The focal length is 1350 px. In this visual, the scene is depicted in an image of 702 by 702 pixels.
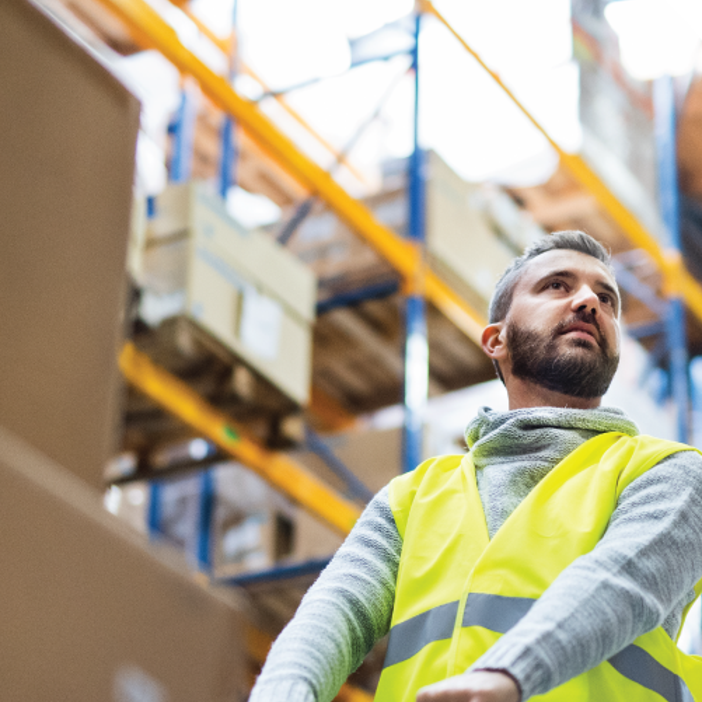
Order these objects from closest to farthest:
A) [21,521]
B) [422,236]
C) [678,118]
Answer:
[21,521] < [678,118] < [422,236]

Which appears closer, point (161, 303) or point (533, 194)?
point (161, 303)

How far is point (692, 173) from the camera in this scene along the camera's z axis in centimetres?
662

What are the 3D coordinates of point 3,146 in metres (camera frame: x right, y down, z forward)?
(-0.31, -0.18, 1.18)

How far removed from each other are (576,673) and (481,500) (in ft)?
0.60

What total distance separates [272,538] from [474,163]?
1.66m

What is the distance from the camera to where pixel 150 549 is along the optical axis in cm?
107

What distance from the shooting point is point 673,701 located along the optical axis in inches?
44.6

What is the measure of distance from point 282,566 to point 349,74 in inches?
59.4

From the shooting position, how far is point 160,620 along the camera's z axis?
106 centimetres

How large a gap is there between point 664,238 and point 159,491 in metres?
2.97

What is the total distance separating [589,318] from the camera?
4.00ft

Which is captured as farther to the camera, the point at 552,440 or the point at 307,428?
the point at 307,428

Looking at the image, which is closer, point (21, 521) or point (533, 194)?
point (21, 521)

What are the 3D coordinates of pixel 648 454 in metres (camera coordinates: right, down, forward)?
(0.25, 0.09, 1.16)

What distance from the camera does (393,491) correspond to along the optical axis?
4.12 ft

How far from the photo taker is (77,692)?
97 cm

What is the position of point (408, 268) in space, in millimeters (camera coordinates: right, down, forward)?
(228, -329, 5386)

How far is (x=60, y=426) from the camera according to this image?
1.16m

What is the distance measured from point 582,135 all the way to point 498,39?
6.05 feet

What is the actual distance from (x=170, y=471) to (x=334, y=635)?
14.9ft

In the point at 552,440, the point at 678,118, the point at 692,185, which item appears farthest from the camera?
the point at 692,185

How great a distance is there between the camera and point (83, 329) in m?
1.20
